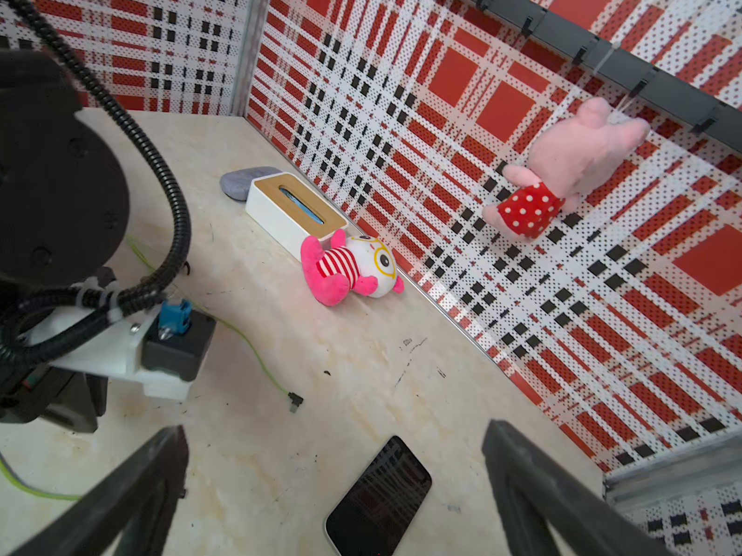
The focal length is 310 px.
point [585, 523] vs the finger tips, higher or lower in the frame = lower
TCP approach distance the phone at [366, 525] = 129 mm
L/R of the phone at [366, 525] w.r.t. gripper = right
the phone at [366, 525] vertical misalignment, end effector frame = 291 mm down
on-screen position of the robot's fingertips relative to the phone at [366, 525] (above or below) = above
